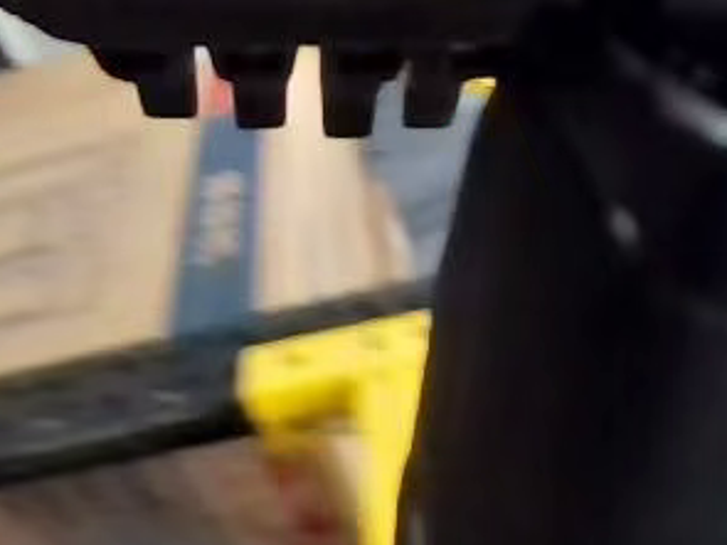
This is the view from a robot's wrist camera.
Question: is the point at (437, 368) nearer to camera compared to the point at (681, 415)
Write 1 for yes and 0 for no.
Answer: 0

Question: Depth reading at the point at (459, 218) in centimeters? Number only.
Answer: 6.9

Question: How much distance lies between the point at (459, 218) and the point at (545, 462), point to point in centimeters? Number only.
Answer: 2.2

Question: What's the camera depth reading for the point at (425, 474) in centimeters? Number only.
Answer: 7.6

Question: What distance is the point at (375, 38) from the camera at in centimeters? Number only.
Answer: 6.6

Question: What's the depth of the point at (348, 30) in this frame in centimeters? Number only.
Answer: 6.5

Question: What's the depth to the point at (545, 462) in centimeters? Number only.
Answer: 5.9

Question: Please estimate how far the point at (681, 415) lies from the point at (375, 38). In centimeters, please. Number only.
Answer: 3.9

